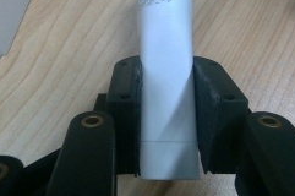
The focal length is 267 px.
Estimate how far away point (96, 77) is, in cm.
12.7
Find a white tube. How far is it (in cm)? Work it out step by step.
Pixel: (163, 46)
Edge pixels: (143, 65), (193, 64)
Span in the image = sqrt((193 - 143)**2 + (65 - 64)**2) = 50 px
Real span ~ 1.8 cm
Distance from the camera = focal length * real span / span in the image = 267 * 1.8 / 50 = 9.6 cm
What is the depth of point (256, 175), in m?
0.066
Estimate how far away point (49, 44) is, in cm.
13.5
